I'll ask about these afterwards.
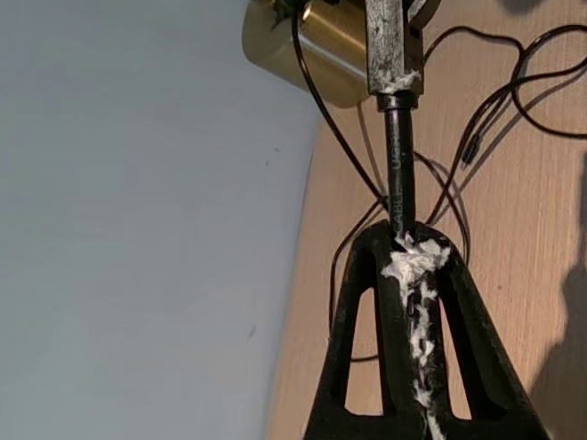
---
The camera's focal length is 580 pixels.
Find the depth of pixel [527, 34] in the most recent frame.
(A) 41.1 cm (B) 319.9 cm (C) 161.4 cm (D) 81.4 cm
A
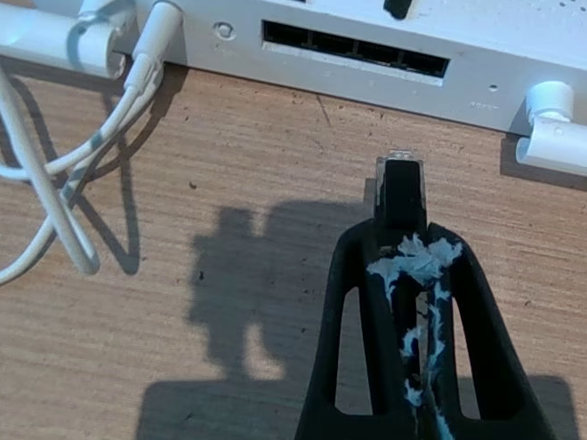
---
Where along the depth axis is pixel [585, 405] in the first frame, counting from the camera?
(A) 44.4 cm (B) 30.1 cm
B
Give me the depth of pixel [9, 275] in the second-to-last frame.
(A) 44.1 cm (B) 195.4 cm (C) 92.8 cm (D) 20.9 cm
A
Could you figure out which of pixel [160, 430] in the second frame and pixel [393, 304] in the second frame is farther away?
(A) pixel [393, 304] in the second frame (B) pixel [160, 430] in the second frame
B
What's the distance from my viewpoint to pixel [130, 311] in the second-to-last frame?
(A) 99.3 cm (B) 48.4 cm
B
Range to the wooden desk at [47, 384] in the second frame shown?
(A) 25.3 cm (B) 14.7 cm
B
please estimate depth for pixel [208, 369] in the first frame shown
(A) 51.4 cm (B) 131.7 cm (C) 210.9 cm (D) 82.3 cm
A
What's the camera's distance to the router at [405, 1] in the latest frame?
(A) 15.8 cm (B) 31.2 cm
A
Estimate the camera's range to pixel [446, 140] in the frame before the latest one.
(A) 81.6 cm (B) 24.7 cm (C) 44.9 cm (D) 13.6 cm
C
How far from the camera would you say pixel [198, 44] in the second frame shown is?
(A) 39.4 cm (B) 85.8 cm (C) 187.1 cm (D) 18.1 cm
D
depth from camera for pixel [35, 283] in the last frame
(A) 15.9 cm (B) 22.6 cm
A
